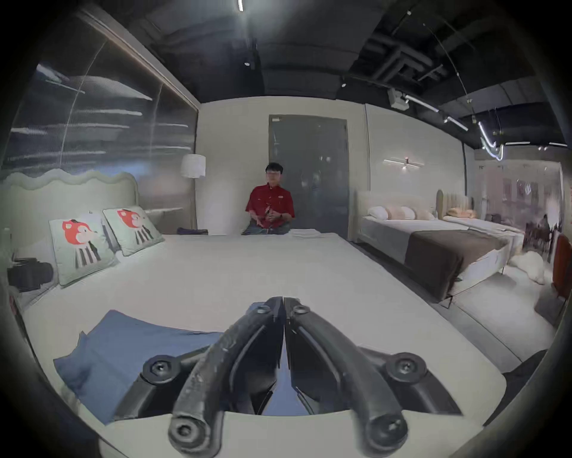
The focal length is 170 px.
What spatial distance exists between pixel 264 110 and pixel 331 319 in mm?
3283

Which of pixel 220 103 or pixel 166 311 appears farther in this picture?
pixel 220 103

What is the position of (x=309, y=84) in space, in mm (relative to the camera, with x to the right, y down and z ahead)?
(410, -2445, 2164)

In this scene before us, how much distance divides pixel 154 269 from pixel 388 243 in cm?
227.3

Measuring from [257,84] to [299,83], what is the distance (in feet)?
2.950

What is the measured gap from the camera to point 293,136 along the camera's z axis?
270.3 centimetres

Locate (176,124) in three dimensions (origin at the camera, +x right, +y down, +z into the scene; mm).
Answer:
(-1703, -1624, 1946)

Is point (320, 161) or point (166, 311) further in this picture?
point (320, 161)

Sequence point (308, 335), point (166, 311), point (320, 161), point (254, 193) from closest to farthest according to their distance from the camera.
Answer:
point (308, 335) → point (166, 311) → point (254, 193) → point (320, 161)

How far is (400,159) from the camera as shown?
2.752 meters

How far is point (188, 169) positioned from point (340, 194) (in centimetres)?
251.1

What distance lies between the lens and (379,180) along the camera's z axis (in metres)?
2.843

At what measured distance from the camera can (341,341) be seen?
6.1 cm

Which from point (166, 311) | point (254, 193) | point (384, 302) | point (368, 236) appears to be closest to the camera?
point (166, 311)

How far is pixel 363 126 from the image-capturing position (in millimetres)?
2660

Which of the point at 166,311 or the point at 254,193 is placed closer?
the point at 166,311

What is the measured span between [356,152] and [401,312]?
3063mm

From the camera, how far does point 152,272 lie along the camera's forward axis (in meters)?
0.617

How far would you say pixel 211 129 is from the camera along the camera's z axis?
8.544 feet

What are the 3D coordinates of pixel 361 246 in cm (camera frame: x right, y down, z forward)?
(132.0, 30.5, 276.8)

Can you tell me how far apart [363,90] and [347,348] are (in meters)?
4.129

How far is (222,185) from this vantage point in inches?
109.18

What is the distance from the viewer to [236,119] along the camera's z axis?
8.505 feet
